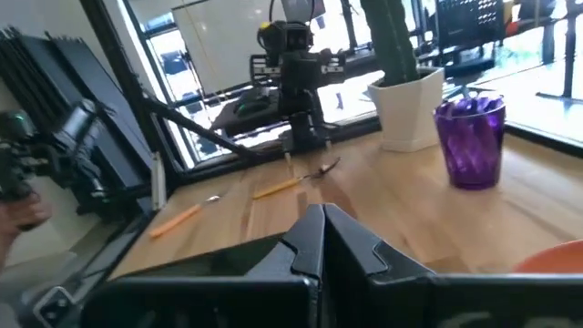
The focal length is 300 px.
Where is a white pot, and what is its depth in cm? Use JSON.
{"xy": [405, 101], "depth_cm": 54.4}
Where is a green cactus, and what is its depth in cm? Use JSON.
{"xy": [395, 62], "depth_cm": 56.8}
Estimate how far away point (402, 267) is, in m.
0.061
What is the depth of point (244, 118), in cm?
113.9
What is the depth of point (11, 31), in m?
2.342
